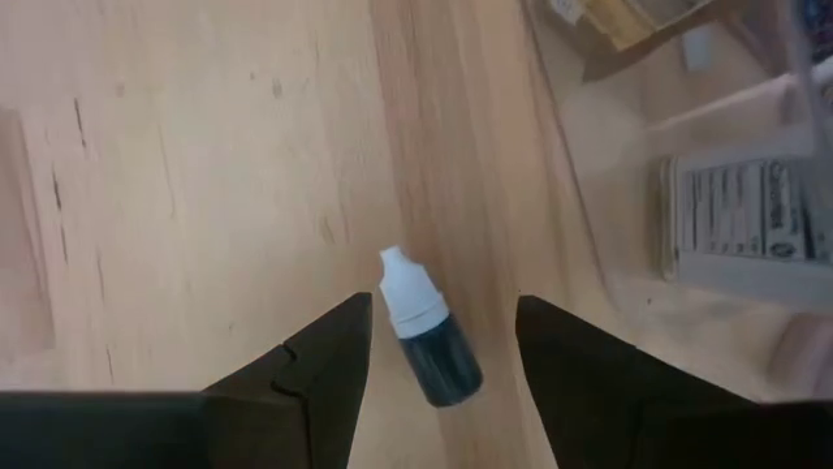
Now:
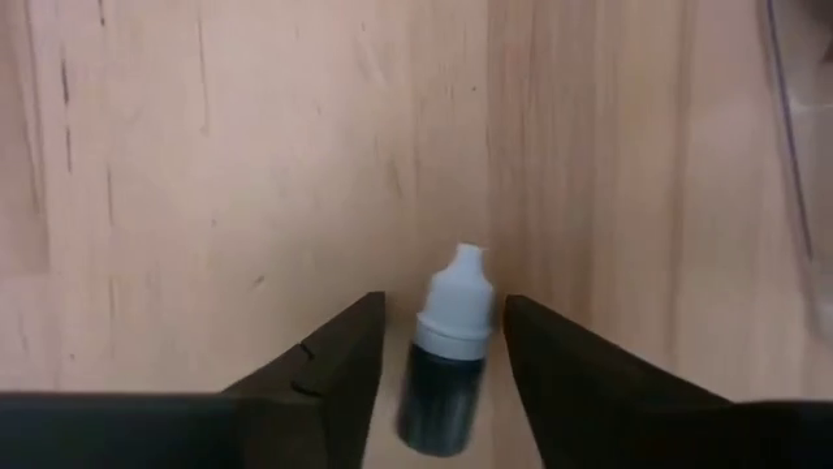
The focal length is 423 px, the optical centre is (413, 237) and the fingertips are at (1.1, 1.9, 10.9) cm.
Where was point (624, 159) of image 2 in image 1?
[507, 190]
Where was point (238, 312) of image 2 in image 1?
[216, 355]
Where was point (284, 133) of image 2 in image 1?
[237, 208]
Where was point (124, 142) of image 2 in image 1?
[108, 233]
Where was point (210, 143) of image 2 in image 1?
[179, 226]
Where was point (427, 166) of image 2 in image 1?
[352, 216]
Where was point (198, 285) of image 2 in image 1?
[181, 339]
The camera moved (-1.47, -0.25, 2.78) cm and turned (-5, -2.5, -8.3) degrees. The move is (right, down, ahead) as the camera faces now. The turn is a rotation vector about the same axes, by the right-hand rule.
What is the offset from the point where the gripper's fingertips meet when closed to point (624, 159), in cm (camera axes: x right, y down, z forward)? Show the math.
Same point in image 1: (507, 190)
Lens distortion: small
Corrected for the turn = (507, 190) rotated by (5, 2.5, 8.3) degrees = (536, 167)
Disparity in x = 536 − 624 = -88 px
Pixels from centre = 536 − 413 = 123 px
Depth = (focal length × move right − pixels from centre × move ahead) ÷ disparity = (423 × (-1.47) − 123 × 2.78) ÷ (-88) = (-621.81 − 341.94) ÷ (-88) = -963.75 ÷ (-88) = 11.0 cm
Right of the camera = (x − centre x) × depth ÷ focal length = (624 − 413) × 11.0 ÷ 423 = 5.5 cm
Down from the camera = (y − centre y) × depth ÷ focal length = (159 − 237) × 11.0 ÷ 423 = -2.0 cm
Offset = (right, down, depth) − fingertips = (5.5, -2.0, 11.0) − (1.1, 1.9, 10.9) = (4.4, -3.9, 0.1) cm
Would the fingertips close on that exact spot? no
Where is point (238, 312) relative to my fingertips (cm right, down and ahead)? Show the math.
Same point in image 1: (216, 355)
Lens distortion: small
Corrected for the turn = (216, 355) rotated by (5, 2.5, 8.3) degrees = (229, 287)
Disparity in y = 287 − 312 = -25 px
Pixels from centre = 287 − 237 = 50 px
Depth = (focal length × move down − pixels from centre × move ahead) ÷ disparity = (423 × (-0.25) − 50 × 2.78) ÷ (-25) = (-105.75 − 139) ÷ (-25) = -244.75 ÷ (-25) = 9.8 cm
Right of the camera = (x − centre x) × depth ÷ focal length = (238 − 413) × 9.8 ÷ 423 = -4.1 cm
Down from the camera = (y − centre y) × depth ÷ focal length = (312 − 237) × 9.8 ÷ 423 = 1.7 cm
Offset = (right, down, depth) − fingertips = (-4.1, 1.7, 9.8) − (1.1, 1.9, 10.9) = (-5.2, -0.2, -1.1) cm
Would the fingertips close on that exact spot? no
